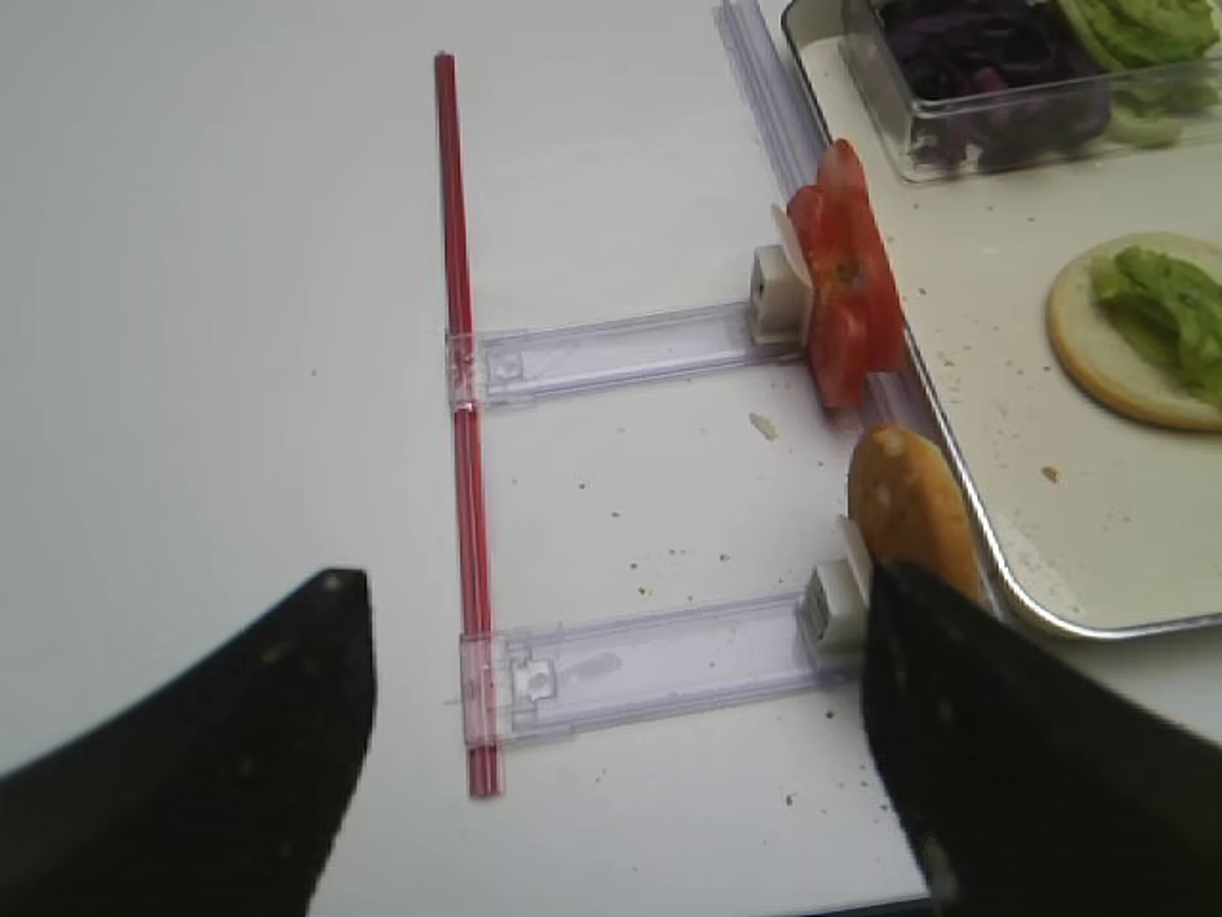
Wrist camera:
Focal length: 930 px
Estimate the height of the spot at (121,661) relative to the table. It's 0.0 centimeters up.
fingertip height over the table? The tips are 20.9 centimeters up.
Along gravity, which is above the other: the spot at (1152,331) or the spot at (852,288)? The spot at (852,288) is higher.
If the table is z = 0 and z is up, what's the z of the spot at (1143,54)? Its height is 2.9 centimeters.
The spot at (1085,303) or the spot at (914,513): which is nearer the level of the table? It's the spot at (1085,303).
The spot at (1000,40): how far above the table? It's 2.8 centimeters up.
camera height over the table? The camera is at 32.5 centimeters.
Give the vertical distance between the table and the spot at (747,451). It's 0.0 centimeters up.
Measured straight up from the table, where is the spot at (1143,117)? It's 1.9 centimeters up.
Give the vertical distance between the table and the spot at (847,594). It's 4.5 centimeters up.
